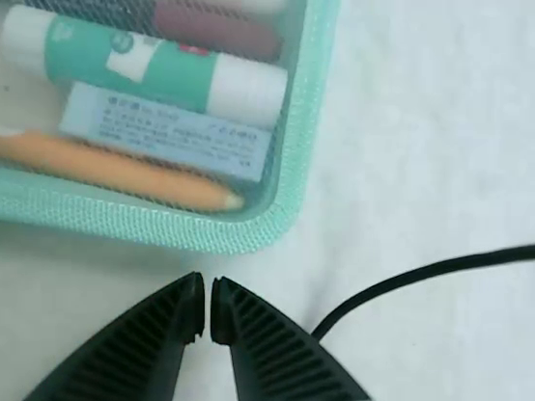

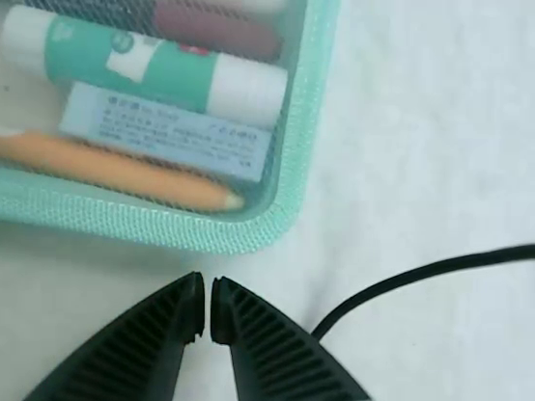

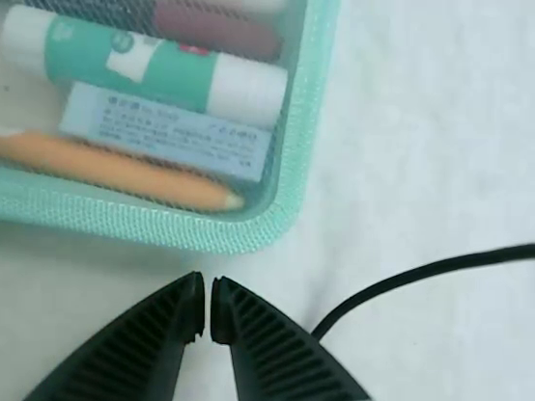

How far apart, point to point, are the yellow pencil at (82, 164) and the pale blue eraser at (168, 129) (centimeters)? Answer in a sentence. I'd say 3 centimeters.
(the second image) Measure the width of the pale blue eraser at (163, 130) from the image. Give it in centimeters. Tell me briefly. About 2 centimeters across.
